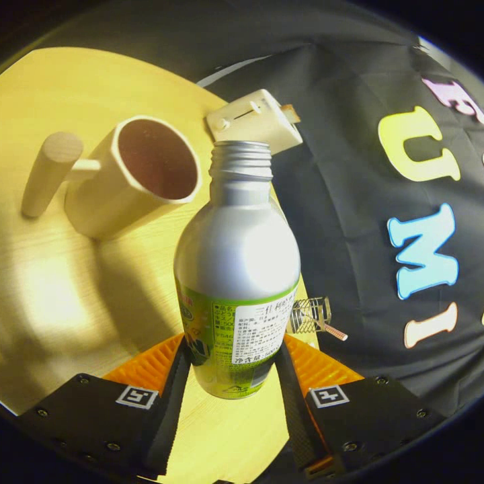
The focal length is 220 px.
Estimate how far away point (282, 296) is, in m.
0.092
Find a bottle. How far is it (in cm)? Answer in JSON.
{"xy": [236, 269], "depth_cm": 8.1}
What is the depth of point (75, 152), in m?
0.089
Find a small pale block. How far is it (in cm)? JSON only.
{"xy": [255, 119], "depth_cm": 37.2}
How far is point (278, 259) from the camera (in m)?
0.086
